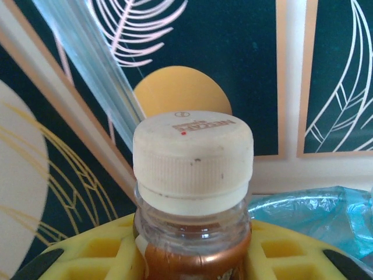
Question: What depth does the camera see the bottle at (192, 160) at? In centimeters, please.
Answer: Roughly 6.0 centimeters from the viewpoint.

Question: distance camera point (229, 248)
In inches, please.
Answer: Estimated at 2.6 inches.

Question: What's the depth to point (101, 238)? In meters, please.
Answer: Point (101, 238) sits about 0.071 meters away.

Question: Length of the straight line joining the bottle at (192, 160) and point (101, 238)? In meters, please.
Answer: About 0.039 meters apart.

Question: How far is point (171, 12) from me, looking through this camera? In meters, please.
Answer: Maybe 0.274 meters.

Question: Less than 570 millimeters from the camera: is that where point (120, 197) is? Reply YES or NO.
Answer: YES

